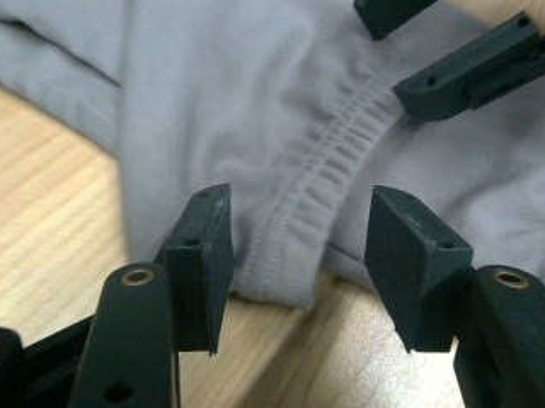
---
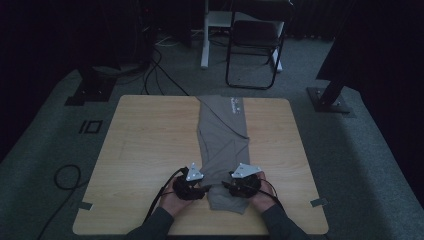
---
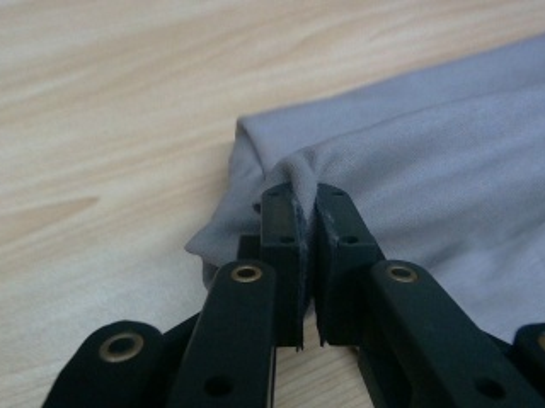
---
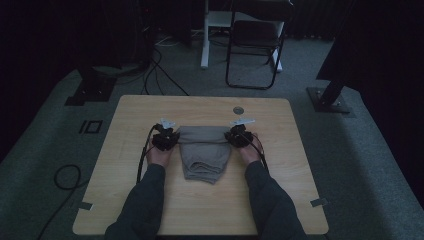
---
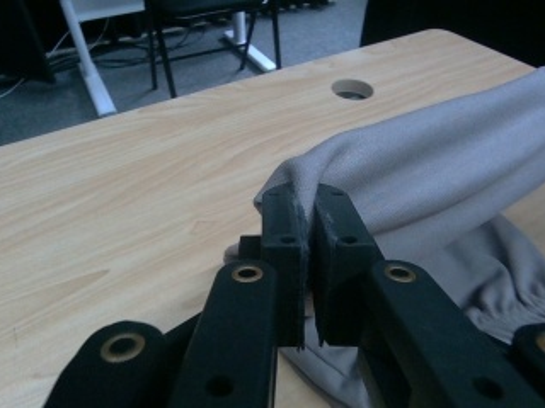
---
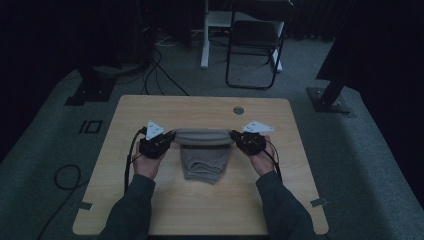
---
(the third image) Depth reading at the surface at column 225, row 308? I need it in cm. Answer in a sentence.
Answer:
That's 6.2 cm.
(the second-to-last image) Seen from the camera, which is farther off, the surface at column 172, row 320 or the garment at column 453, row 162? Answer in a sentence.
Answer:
The surface at column 172, row 320 is deeper.
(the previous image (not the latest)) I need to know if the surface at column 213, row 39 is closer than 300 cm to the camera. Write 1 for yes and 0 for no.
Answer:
1
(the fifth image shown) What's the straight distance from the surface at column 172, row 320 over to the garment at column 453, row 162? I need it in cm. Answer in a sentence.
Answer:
It comes to 18.5 cm.
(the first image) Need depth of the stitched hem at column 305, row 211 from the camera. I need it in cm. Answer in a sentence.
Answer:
I'd estimate 10.4 cm.
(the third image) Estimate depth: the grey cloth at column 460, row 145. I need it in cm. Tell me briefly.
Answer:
Depth: 13.6 cm.
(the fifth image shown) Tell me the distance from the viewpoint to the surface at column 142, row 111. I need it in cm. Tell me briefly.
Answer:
Around 40.3 cm.
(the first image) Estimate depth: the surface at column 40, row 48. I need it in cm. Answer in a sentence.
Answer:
I'd say 15.2 cm.
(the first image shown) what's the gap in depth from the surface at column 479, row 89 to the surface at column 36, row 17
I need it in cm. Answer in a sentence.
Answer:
That's about 3.8 cm.
